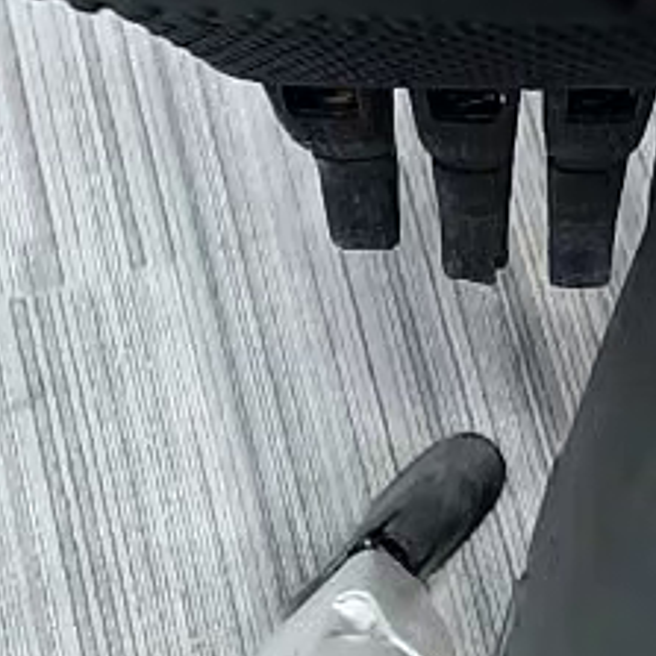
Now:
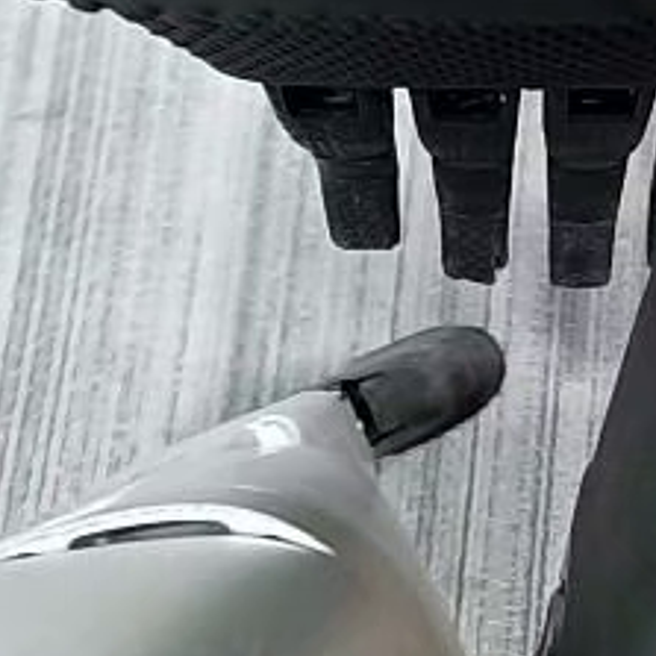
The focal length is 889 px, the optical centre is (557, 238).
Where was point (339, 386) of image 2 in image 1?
[369, 539]
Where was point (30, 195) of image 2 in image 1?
[47, 478]
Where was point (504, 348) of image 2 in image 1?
[500, 444]
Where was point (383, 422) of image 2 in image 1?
[416, 551]
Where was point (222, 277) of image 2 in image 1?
[238, 482]
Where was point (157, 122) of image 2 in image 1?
[130, 371]
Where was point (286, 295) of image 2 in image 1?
[299, 475]
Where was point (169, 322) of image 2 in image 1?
[208, 538]
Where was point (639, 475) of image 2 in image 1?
on the gripper
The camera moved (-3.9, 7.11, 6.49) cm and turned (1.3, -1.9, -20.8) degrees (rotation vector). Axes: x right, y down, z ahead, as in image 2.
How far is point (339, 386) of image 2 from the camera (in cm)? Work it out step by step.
In image 1: (369, 539)
Lens distortion: small
Corrected for the turn = (369, 539) rotated by (-1.3, 1.9, 20.8) degrees = (300, 477)
Shift in y = 477 - 386 = 91 px
Pixels from centre = 477 - 238 = 239 px
Depth = (focal length × move down - pixels from centre × move ahead) / shift = (889 × 7.11 - 239 × 6.49) / 91 = (6320.79 - 1551.11) / 91 = 4769.68 / 91 = 52.4 cm
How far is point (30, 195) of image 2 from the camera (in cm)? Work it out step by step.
In image 1: (47, 478)
Lens distortion: small
Corrected for the turn = (47, 478) rotated by (-1.3, 1.9, 20.8) degrees = (29, 305)
Shift in y = 305 - 195 = 110 px
Pixels from centre = 305 - 238 = 67 px
Depth = (focal length × move down - pixels from centre × move ahead) / shift = (889 × 7.11 - 67 × 6.49) / 110 = (6320.79 - 434.83) / 110 = 5885.96 / 110 = 53.5 cm
